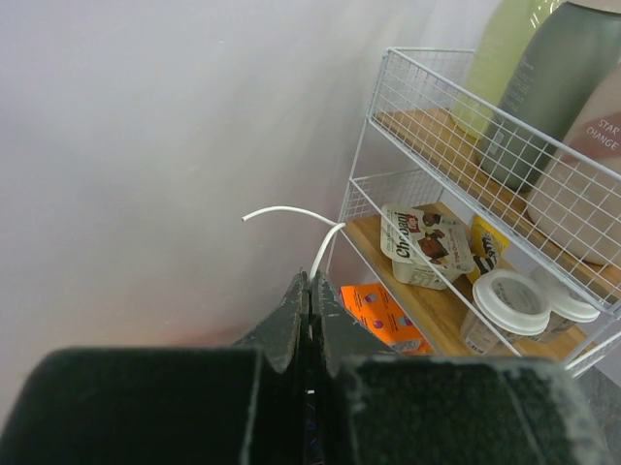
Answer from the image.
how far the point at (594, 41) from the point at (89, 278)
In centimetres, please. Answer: 50.9
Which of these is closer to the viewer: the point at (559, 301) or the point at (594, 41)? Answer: point at (594, 41)
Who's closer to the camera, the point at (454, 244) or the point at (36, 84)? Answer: point at (36, 84)
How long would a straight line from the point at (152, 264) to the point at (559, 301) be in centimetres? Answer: 44.3
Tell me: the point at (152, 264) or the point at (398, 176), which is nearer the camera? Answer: point at (152, 264)
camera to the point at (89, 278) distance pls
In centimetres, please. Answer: 41.4
